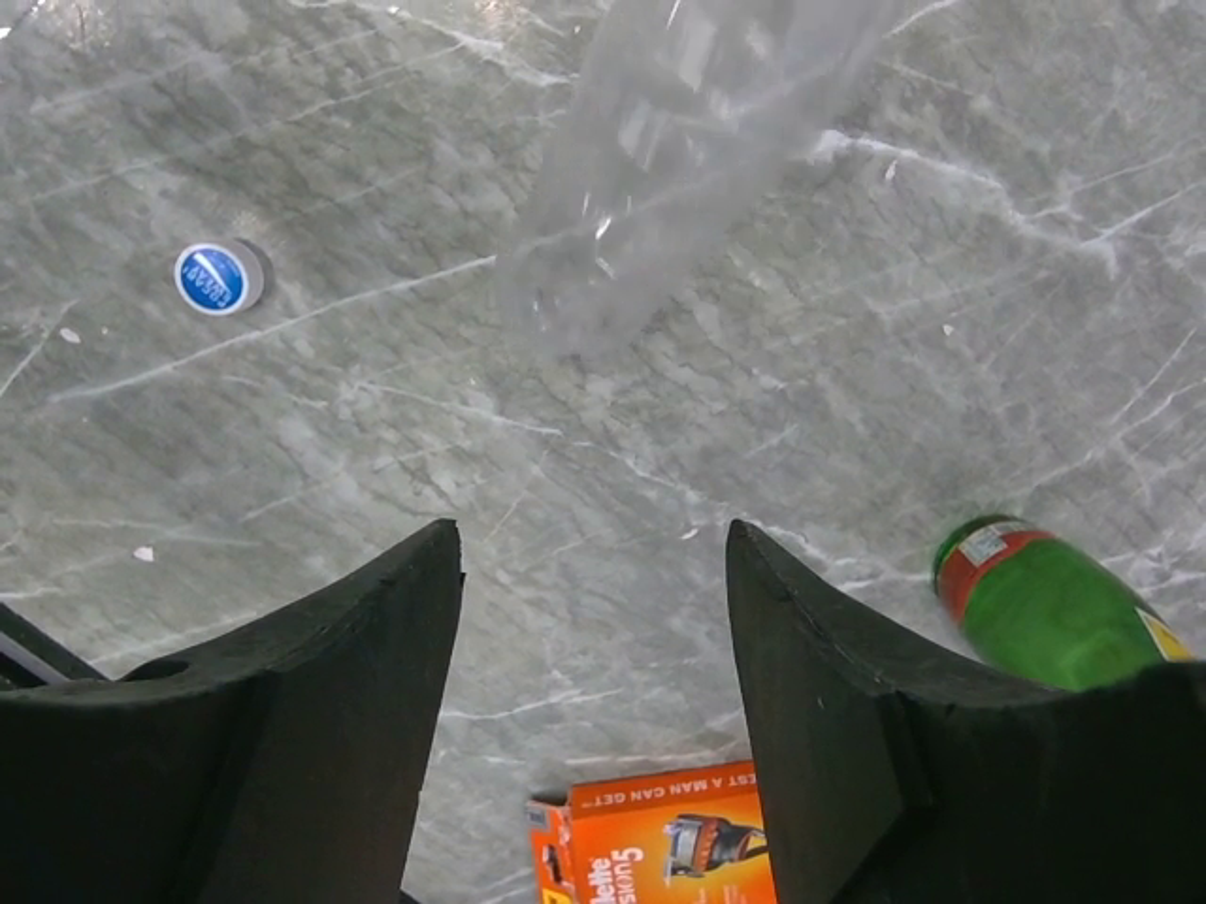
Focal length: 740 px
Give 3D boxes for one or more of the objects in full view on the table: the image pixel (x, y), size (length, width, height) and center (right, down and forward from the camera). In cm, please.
blue and white cap: [225, 277]; [3.1, 2.7, 1.5]; [-15.6, -7.2, 30.5] cm

